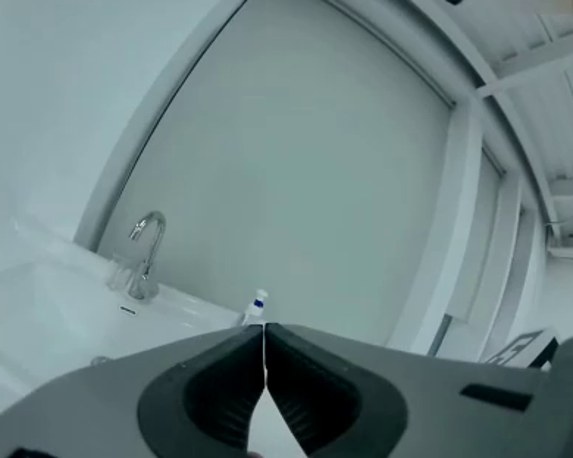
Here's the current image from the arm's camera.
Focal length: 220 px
<question>Where in the image can you see a tap?</question>
<answer>(143,284)</answer>
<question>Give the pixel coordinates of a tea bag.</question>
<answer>I'd need a view that shows the tea bag, and this one doesn't.</answer>
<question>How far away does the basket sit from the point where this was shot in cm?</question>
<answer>This photo doesn't show any basket.</answer>
<question>depth of point (304,273)
Measure in cm.</question>
<answer>From where the picture was taken, point (304,273) is about 98.2 cm away.</answer>
<question>Estimate how far from the lens point (87,49) is. Measure in cm.</question>
<answer>Point (87,49) appears at a camera distance of 47.5 cm.</answer>
